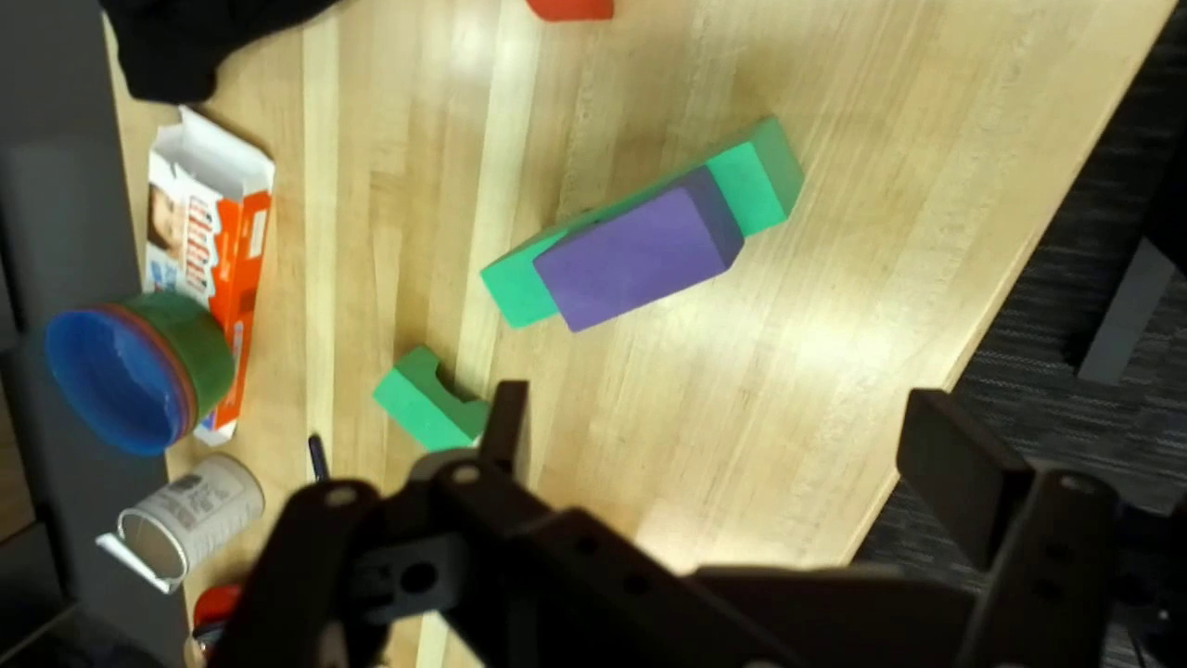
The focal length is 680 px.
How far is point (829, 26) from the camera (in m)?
0.313
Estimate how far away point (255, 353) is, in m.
0.548
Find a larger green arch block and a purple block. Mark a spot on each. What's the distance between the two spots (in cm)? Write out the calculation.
Larger green arch block: at (756, 170), depth: about 27.4 cm
Purple block: at (644, 253), depth: about 26.7 cm
Gap across the image: about 5.7 cm
Depth gap = 27.4 - 26.7 = 0.7 cm
Distance = sqrt(gap across the image^2 + depth gap^2) = sqrt(5.7^2 + 0.7^2) = 5.7 cm
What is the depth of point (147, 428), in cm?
51.8
